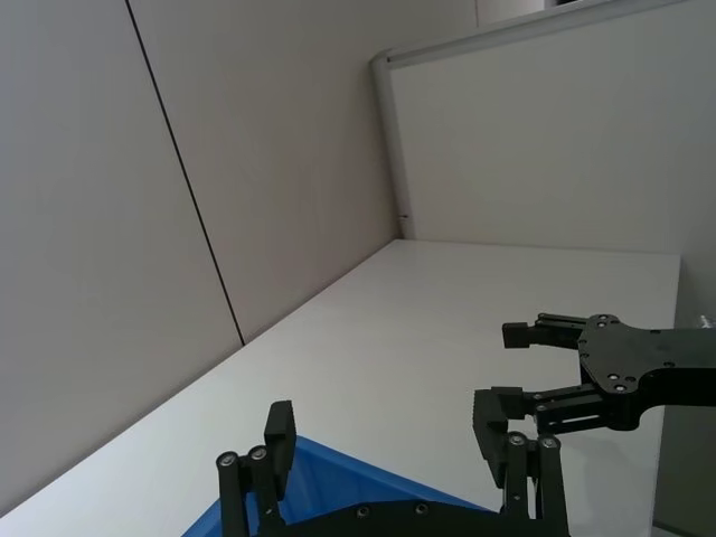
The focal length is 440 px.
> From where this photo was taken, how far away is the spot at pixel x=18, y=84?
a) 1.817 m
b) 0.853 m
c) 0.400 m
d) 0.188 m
c)
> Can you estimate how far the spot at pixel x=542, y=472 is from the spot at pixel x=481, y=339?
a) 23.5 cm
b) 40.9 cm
b)
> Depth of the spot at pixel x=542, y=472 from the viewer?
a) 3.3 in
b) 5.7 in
b)
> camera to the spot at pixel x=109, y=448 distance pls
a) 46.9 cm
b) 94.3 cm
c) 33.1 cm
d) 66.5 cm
a)
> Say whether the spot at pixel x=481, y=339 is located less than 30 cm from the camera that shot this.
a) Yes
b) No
b)
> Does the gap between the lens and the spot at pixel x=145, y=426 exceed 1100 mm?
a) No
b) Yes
a)
